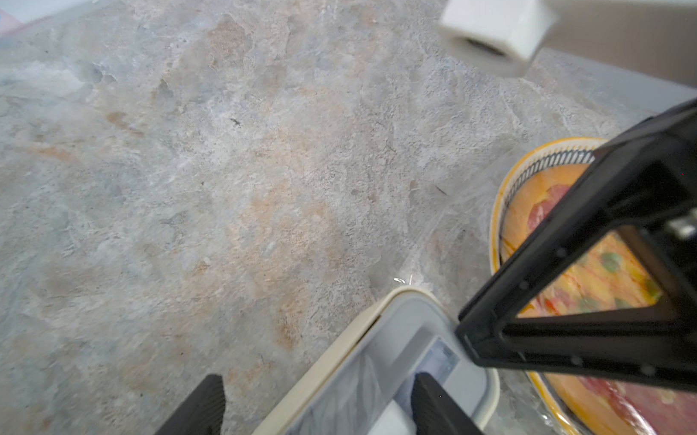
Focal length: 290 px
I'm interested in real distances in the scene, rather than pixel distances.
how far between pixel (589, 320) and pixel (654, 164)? I'd say 0.053 m.
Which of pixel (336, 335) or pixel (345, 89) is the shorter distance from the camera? Pixel (336, 335) is closer to the camera.
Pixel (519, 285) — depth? Approximately 0.106 m.
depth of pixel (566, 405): I'd estimate 0.150 m.
